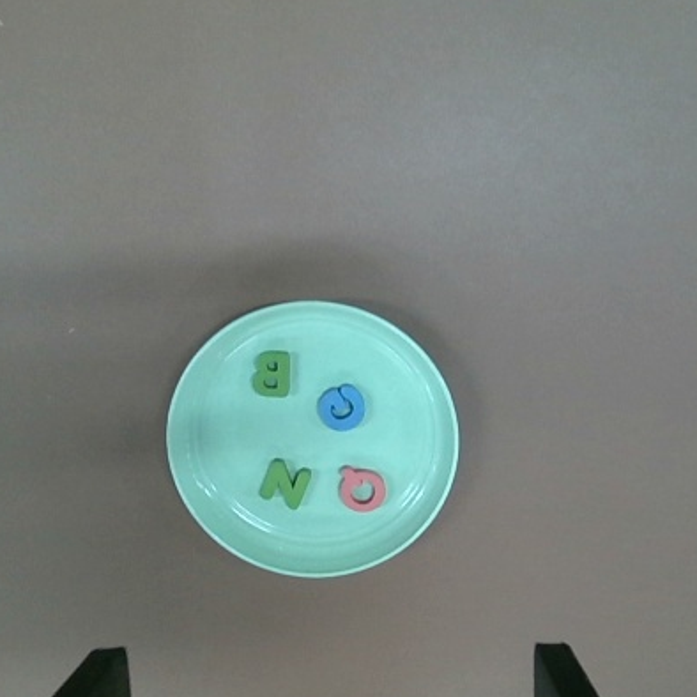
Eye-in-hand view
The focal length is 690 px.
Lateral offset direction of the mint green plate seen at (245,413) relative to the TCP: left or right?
Left.
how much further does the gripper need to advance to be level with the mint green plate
~32.2 centimeters.
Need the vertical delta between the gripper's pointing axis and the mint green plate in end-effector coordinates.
1.9 centimeters up.
